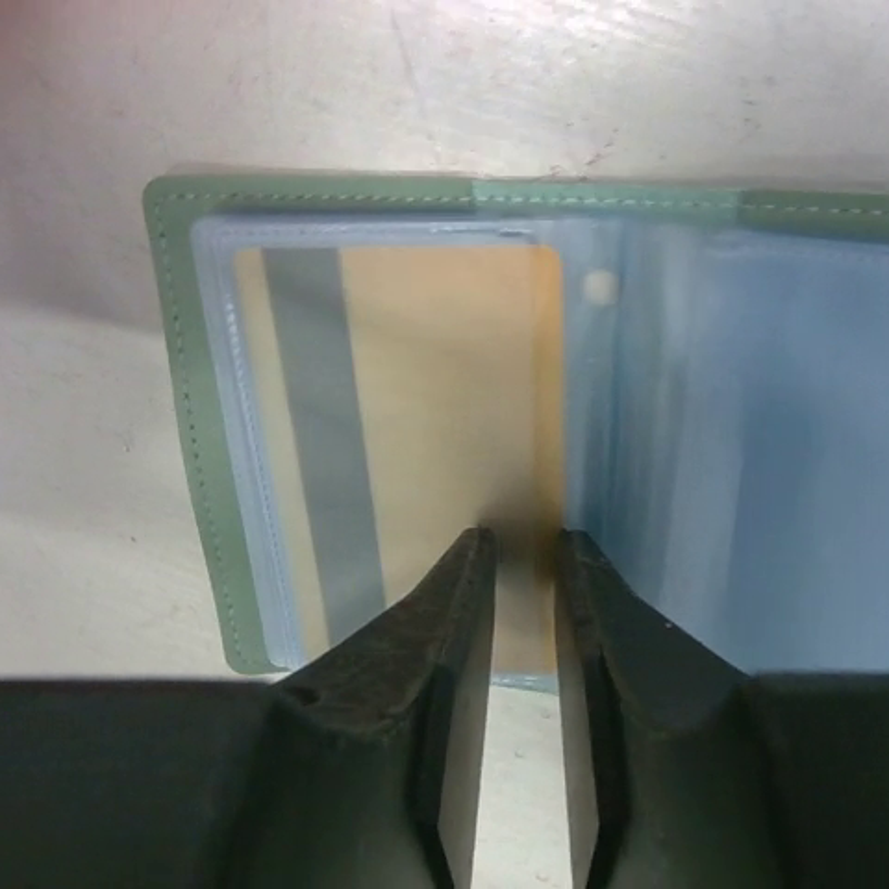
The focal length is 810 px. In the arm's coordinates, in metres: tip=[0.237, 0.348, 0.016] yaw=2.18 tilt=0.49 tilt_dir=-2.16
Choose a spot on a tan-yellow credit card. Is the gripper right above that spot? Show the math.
Tan-yellow credit card: pixel (399, 334)
Where the gripper would land: (532, 515)
Error right in the image ~ -0.025 m
Error up in the image ~ 0.036 m
Image right, in the arm's axes = (cos(yaw), sin(yaw)) = (cos(2.18), sin(2.18)) = (-0.572, 0.820)
Image up, in the arm's axes = (-sin(yaw), cos(yaw)) = (-0.820, -0.572)
Move = error right * image right + error up * image up = -0.025 * (-0.572, 0.820) + 0.036 * (-0.820, -0.572) = (-0.015, -0.041) m
Target = tip + move = (0.237, 0.348) + (-0.015, -0.041) = (0.222, 0.307) m
Distance to move = sqrt((-0.015)**2 + (-0.041)**2) = 0.044 m
Lined up (within 0.02 m)? 0.044 >= 0.02, so no
